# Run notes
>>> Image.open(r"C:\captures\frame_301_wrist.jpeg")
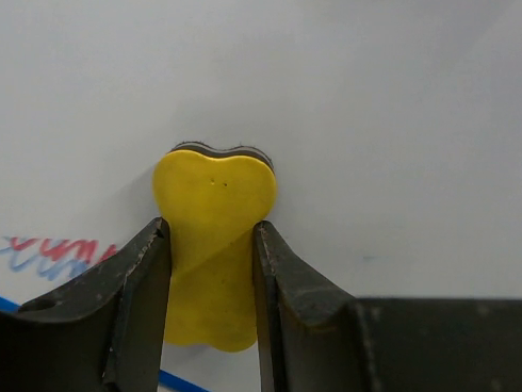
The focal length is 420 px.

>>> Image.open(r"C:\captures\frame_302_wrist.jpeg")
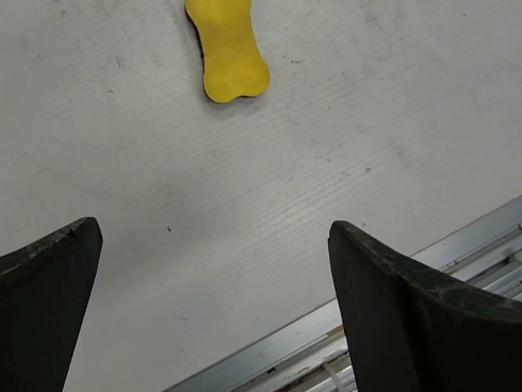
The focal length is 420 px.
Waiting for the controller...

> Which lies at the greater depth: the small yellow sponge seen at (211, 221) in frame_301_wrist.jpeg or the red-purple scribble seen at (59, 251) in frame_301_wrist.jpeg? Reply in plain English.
Comparing the red-purple scribble seen at (59, 251) in frame_301_wrist.jpeg and the small yellow sponge seen at (211, 221) in frame_301_wrist.jpeg, the more distant object is the red-purple scribble.
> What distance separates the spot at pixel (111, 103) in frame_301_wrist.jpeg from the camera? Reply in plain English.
The spot at pixel (111, 103) in frame_301_wrist.jpeg appears at a camera distance of 5.6 in.
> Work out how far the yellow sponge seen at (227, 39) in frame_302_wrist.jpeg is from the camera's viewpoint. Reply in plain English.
The estimated depth of the yellow sponge seen at (227, 39) in frame_302_wrist.jpeg from the camera is 9.7 in.
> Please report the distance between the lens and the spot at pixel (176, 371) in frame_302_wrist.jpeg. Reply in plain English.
The estimated depth of the spot at pixel (176, 371) in frame_302_wrist.jpeg from the camera is 11.0 in.
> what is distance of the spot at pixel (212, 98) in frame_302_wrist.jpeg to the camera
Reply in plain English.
The depth of the spot at pixel (212, 98) in frame_302_wrist.jpeg is 9.8 in.
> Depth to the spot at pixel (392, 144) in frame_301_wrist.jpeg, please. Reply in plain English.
The spot at pixel (392, 144) in frame_301_wrist.jpeg sits 6.0 in from the camera.
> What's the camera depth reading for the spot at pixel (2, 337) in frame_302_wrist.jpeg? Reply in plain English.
The distance from the camera to the spot at pixel (2, 337) in frame_302_wrist.jpeg is 3.3 in.
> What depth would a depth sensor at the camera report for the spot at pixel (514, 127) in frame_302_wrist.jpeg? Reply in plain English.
The estimated depth of the spot at pixel (514, 127) in frame_302_wrist.jpeg from the camera is 12.2 in.
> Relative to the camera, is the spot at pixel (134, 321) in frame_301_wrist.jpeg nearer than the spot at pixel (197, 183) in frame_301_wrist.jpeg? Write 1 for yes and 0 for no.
1
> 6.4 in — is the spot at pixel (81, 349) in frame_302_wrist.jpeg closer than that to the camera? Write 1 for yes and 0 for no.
0
